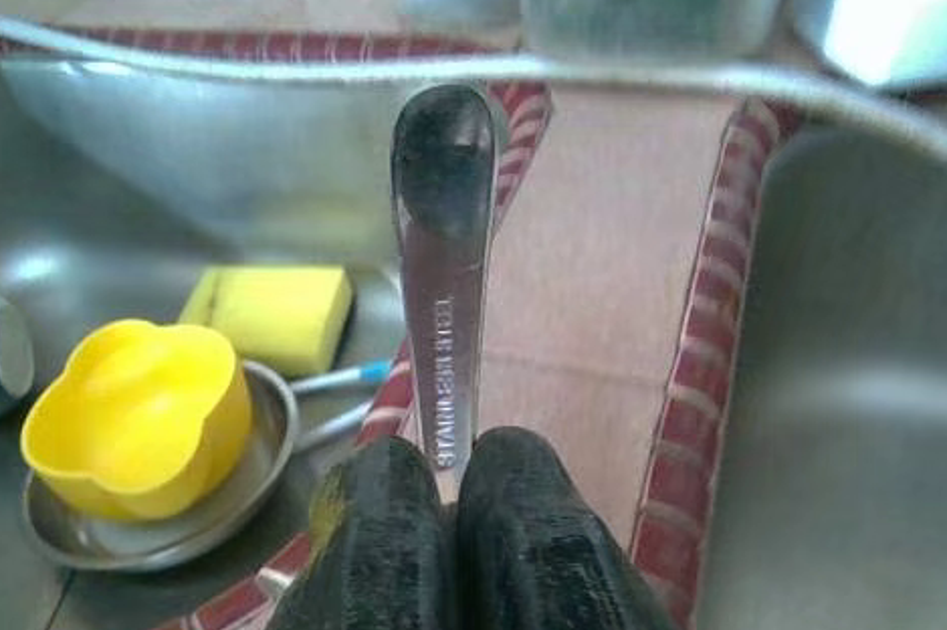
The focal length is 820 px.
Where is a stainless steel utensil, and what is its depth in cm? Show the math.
Position in the image: (433, 275)
Edge pixels: (420, 426), (453, 85)
Size in the image = sqrt((453 - 420)**2 + (426 - 85)**2) = 343 px
Physical size ~ 4.4 cm
Distance from the camera = focal length * physical size / size in the image = 820 * 4.4 / 343 = 10.5 cm
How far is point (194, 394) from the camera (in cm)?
39.6
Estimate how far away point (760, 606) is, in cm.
32.9
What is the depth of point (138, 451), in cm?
38.7
